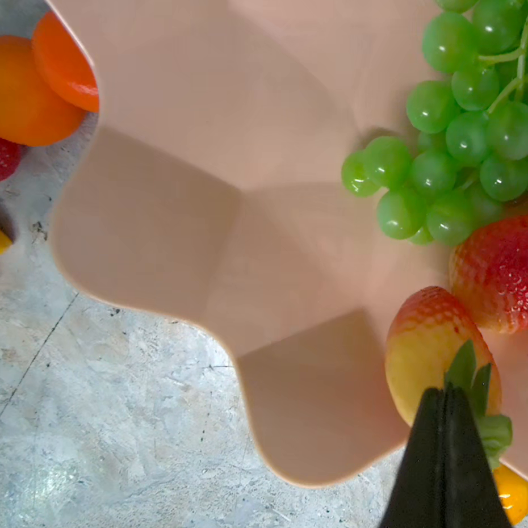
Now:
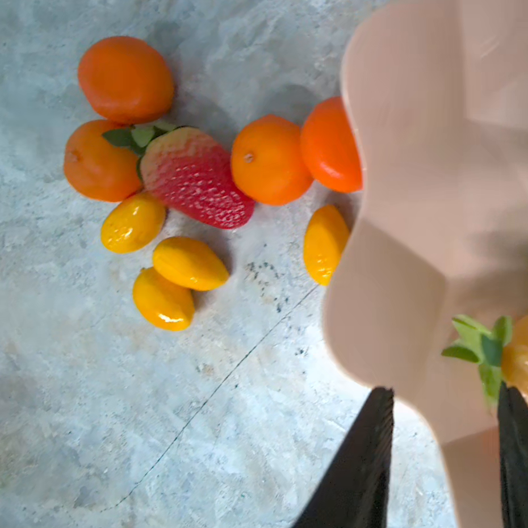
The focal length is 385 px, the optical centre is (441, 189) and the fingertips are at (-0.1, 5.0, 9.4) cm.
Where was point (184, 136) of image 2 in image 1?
out of view
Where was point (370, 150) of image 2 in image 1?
[90, 42]
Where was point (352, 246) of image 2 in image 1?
[87, 157]
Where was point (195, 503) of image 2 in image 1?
[25, 505]
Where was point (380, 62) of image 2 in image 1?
out of view
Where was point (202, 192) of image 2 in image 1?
out of view
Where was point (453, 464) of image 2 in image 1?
[247, 376]
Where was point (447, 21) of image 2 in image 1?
out of view
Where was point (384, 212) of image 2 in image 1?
[138, 119]
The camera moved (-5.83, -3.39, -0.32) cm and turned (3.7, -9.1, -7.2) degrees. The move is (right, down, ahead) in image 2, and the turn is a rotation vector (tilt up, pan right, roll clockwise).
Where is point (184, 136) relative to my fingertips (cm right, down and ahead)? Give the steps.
In image 1: out of view, so can't triangulate
Estimated depth ≈ 19.6 cm
Right of the camera ≈ -13.2 cm
Down from the camera ≈ -2.5 cm
From the fingertips = (right, down, depth) - fingertips = (-13.2, -2.5, 19.6) - (-0.1, 5.0, 9.4) = (-13.1, -7.5, 10.2) cm
Between the fingers? no
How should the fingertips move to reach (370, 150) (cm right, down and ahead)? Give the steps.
In image 1: (90, 42)
Lens distortion: small
With the camera's turn undone = (90, 42) rotated by (-3.7, 9.1, 7.2) degrees = (211, 51)
Shift in x = 211 - 370 = -159 px
Pixels from centre = 211 - 441 = -230 px
Depth = (focal length · move right - pixels from centre · move ahead) / shift = (385 · (-5.83) - (-230) · (-0.32)) / (-159) = (-2244.55 - 73.6) / (-159) = -2318.15 / (-159) = 14.6 cm
Right of the camera = (x - centre x) · depth / focal length = (370 - 441) · 14.6 / 385 = -2.7 cm
Down from the camera = (y - centre y) · depth / focal length = (150 - 189) · 14.6 / 385 = -1.5 cm
From the fingertips = (right, down, depth) - fingertips = (-2.7, -1.5, 14.6) - (-0.1, 5.0, 9.4) = (-2.6, -6.5, 5.2) cm
Between the fingers? no
